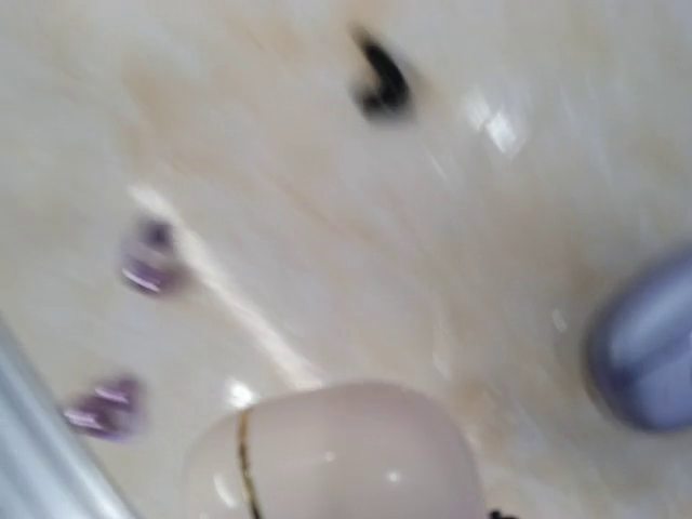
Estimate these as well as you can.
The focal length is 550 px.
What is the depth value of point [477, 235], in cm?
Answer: ~18.0 cm
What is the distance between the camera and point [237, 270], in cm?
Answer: ~20.1 cm
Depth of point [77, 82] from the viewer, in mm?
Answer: ~218 mm
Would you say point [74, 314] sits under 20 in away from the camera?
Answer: yes
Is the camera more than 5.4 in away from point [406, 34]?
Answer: yes
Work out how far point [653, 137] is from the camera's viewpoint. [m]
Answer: ~0.164 m
